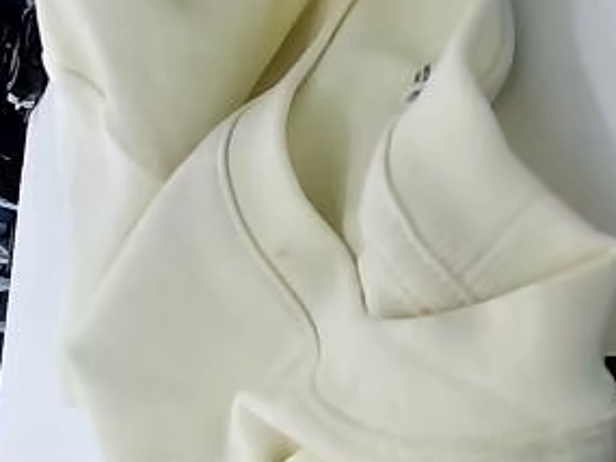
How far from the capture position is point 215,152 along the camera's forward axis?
0.15m

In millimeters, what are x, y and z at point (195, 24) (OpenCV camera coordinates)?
(-25, -45, 162)

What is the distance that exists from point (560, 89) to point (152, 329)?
0.10 meters

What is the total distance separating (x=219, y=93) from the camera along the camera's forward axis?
0.535ft

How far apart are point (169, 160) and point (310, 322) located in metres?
0.06

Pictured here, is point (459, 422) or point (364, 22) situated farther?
point (364, 22)

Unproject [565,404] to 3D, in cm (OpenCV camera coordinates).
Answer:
(3.0, 2.0, 7.3)

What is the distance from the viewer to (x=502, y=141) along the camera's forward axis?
0.298 feet

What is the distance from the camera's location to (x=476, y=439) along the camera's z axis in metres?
0.08

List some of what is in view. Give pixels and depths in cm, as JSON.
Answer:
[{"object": "bunched fabric", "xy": [331, 428], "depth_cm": 9.5}]

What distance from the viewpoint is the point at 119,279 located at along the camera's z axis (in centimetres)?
15.5

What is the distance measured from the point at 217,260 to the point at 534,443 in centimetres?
8.5

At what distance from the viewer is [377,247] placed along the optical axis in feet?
0.30

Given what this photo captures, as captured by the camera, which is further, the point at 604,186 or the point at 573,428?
the point at 604,186

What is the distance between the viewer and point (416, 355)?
8.4 cm

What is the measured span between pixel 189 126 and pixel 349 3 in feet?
0.15

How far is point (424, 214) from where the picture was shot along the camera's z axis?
9.0cm
